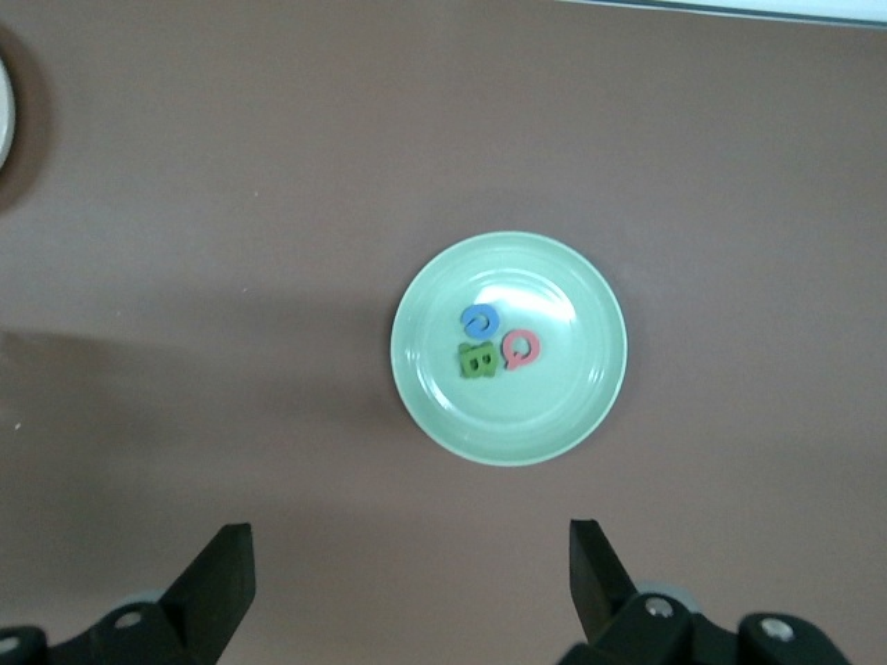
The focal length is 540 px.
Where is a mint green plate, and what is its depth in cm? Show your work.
Location: (503, 405)
Endpoints: (391, 348), (625, 348)
Size in pixels = 625 − 391 = 234 px
Real size ≈ 19.7 cm
Depth = focal length × real size ÷ size in pixels = 540 × 19.7 ÷ 234 = 45.5 cm
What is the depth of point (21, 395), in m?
0.508
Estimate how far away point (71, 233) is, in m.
0.493
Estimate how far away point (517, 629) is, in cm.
49.0
